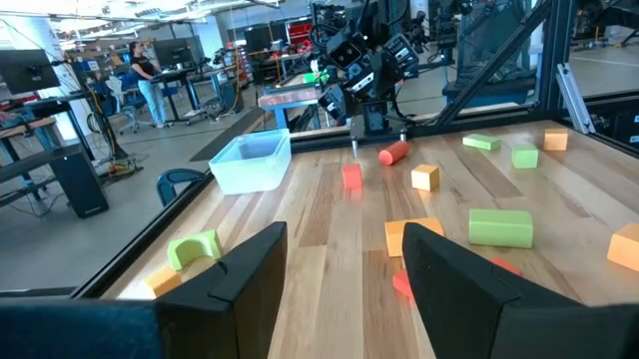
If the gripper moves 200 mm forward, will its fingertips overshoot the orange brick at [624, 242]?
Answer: Yes.
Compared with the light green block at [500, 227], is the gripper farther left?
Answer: Yes.
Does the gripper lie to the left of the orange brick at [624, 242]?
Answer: Yes.
